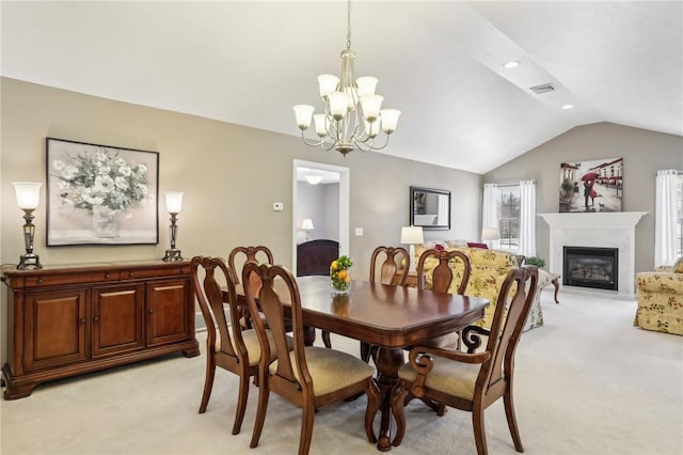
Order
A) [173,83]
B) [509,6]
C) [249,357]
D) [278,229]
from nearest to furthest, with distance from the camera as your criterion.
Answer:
1. [249,357]
2. [509,6]
3. [173,83]
4. [278,229]

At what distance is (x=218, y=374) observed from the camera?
3203 millimetres

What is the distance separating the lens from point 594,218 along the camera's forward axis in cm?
720

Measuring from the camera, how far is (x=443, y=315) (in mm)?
2105

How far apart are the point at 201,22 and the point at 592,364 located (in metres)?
4.37

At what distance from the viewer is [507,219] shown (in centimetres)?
857

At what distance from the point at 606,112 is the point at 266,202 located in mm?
5463

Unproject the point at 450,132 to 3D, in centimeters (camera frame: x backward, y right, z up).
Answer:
(-638, 175, 151)

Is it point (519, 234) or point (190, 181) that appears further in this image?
point (519, 234)

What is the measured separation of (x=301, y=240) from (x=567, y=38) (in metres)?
7.42

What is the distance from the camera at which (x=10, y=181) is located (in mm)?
3160

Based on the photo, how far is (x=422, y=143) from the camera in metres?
6.50

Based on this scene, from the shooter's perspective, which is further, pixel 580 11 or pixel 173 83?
pixel 173 83

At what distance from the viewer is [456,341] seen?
278cm

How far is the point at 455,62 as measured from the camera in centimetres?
451

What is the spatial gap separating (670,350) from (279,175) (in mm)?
4552

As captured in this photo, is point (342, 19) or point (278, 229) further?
point (278, 229)

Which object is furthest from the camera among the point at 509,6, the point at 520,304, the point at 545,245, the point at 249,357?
the point at 545,245

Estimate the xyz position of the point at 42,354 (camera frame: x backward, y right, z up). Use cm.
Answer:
(-288, -216, -91)

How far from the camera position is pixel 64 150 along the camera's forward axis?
11.1ft

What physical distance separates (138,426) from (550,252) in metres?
7.55

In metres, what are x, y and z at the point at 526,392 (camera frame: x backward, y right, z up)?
(-2.87, 1.33, -1.19)

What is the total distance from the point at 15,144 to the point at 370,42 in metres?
3.15
